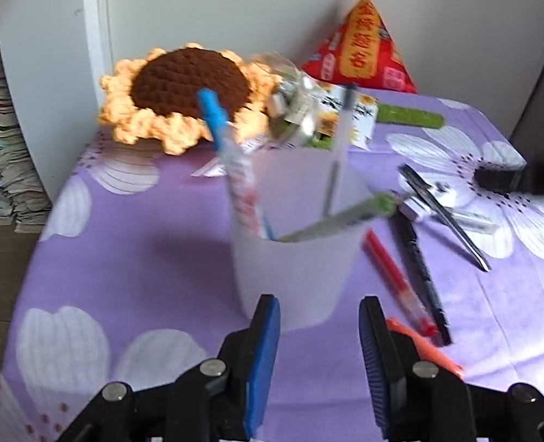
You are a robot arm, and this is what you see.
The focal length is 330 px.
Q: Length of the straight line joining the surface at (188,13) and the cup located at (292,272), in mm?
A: approximately 593 millimeters
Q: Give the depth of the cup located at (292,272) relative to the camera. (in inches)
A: approximately 6.2 inches
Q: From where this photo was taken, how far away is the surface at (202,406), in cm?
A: approximately 6.6 centimeters
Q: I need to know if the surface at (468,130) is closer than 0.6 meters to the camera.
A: yes
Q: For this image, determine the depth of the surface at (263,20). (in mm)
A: approximately 562 millimeters
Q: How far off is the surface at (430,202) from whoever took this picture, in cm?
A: approximately 26.8 centimeters
